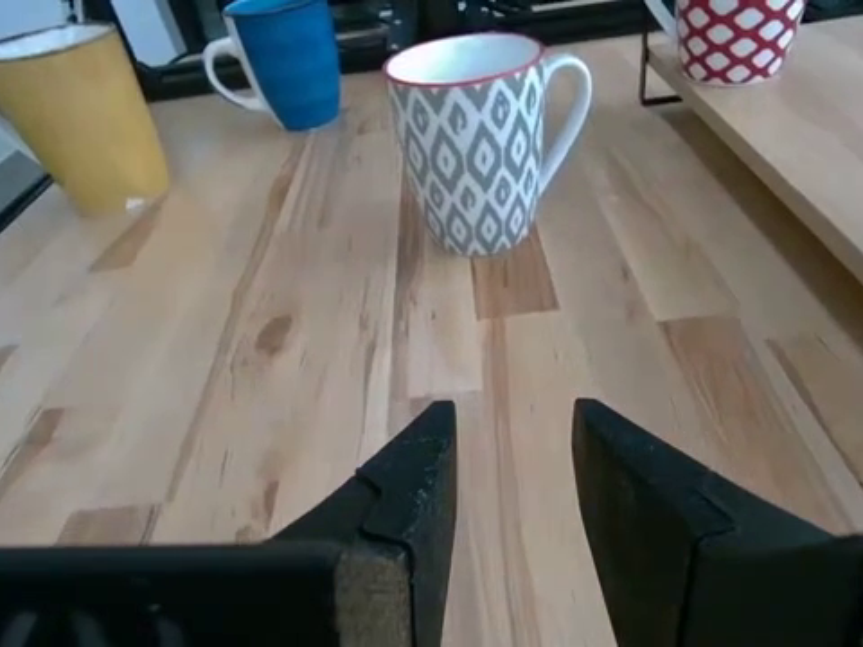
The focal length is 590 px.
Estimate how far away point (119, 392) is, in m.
0.29
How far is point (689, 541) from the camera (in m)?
0.06
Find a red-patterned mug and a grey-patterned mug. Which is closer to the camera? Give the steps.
Red-patterned mug: at (734, 35), depth ~ 36.1 cm
Grey-patterned mug: at (486, 169), depth ~ 30.9 cm
Comparison: 30.9 < 36.1
Closer to the camera: grey-patterned mug
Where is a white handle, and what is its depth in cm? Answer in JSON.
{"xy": [558, 62], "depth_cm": 31.4}
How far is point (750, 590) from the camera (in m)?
0.05
